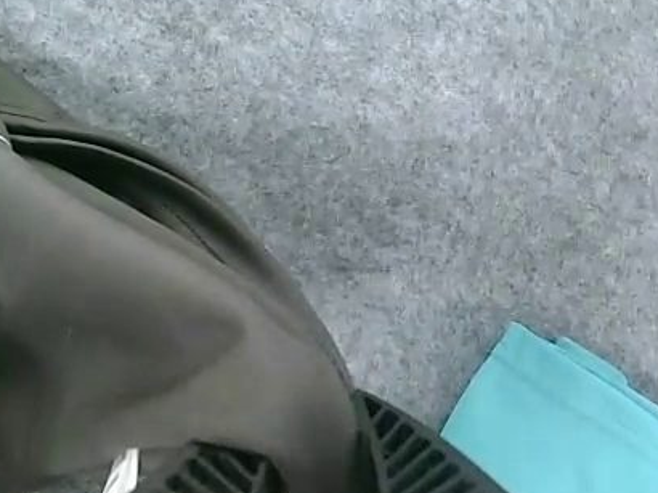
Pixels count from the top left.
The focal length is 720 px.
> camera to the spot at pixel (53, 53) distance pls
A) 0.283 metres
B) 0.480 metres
A
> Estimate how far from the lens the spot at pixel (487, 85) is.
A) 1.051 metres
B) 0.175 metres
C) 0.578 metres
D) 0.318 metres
D
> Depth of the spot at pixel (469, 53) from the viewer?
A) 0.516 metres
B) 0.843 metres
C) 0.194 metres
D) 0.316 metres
D
